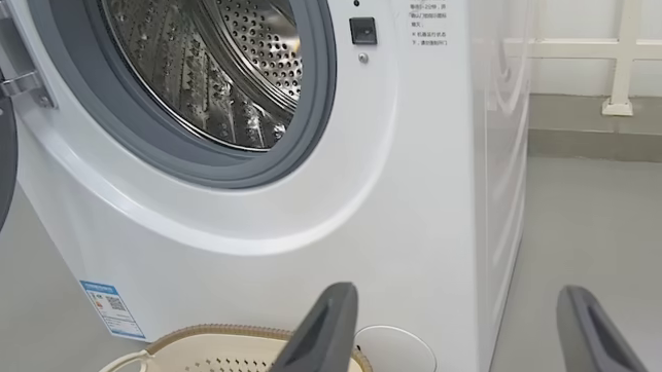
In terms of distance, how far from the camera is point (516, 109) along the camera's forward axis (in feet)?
1.996

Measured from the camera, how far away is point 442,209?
45.0 centimetres

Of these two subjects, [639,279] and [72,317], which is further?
[72,317]

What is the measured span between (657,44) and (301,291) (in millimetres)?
880

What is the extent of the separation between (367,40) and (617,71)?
0.830m

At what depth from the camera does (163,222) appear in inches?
25.02

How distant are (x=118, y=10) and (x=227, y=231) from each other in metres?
0.253

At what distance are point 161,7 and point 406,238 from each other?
38.4cm

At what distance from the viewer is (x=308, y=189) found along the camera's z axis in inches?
20.78

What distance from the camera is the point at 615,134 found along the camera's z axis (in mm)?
986

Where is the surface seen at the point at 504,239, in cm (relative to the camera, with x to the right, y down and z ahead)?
(22.0, 6.9, 62.5)

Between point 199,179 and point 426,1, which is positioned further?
point 199,179

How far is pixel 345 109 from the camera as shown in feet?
1.520

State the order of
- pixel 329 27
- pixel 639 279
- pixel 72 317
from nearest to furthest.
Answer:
pixel 329 27 < pixel 639 279 < pixel 72 317

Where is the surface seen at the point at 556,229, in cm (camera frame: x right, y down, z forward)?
(39.1, 7.6, 84.1)

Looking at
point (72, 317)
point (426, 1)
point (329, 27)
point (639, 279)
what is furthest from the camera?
point (72, 317)

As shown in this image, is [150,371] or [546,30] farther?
[546,30]

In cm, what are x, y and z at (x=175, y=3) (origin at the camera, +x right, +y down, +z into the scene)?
(-17.5, -21.0, 65.0)

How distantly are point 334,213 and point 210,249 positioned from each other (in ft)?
0.552

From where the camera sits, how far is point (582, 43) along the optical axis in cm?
100.2

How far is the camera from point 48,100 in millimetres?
609

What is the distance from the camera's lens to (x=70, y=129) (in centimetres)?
62.4

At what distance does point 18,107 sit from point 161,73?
14.7 centimetres
